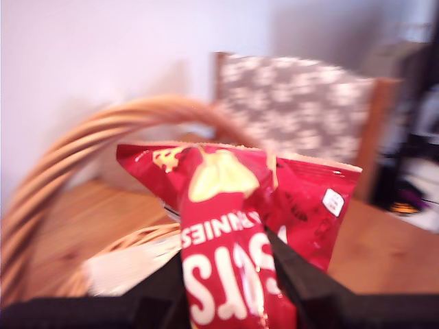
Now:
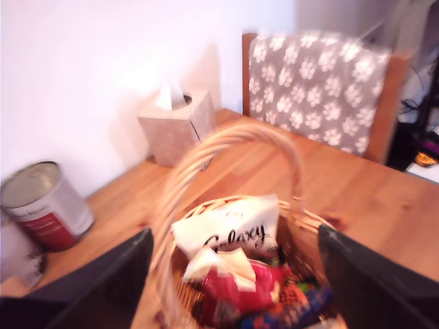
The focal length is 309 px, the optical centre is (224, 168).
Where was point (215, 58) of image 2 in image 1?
[184, 76]
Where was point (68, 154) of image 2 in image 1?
out of view
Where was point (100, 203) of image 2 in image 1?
hidden
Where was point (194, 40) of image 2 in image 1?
[161, 52]
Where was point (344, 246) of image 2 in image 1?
on the gripper
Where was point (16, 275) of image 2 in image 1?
out of view
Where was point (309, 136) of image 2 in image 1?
hidden
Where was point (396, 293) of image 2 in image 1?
on the gripper
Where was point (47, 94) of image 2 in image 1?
out of view
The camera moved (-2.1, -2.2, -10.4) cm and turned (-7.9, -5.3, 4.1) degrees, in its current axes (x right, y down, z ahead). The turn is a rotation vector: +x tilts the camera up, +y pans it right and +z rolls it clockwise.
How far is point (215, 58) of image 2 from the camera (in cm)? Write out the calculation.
Same point in image 1: (184, 76)
Lens distortion: small
With the camera's turn undone = (184, 76) rotated by (7.9, 5.3, -4.1) degrees = (203, 31)
Disparity in y = 31 - 58 = -27 px
Pixels from centre = 31 - 168 = -137 px
Depth = (focal length * move down - pixels from centre * move ahead) / disparity = (309 * (-2.2) - (-137) * (-10.4)) / (-27) = (-679.8 - 1424.8) / (-27) = -2104.6 / (-27) = 77.9 cm
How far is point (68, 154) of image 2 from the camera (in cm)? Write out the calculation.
Same point in image 1: out of view, so can't triangulate
Depth ~ 60.1 cm
